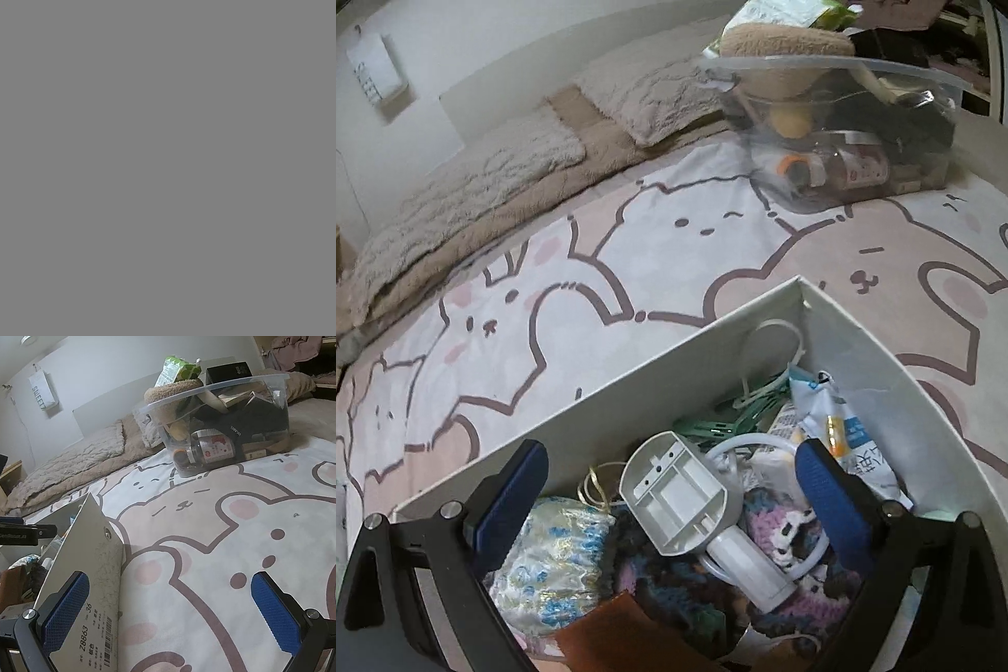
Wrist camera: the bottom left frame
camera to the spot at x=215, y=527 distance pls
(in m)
0.284 m.
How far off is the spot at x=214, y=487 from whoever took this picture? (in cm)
39.0 cm.
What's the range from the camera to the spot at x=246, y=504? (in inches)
11.8 in.
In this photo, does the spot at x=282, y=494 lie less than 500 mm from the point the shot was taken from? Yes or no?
Yes.
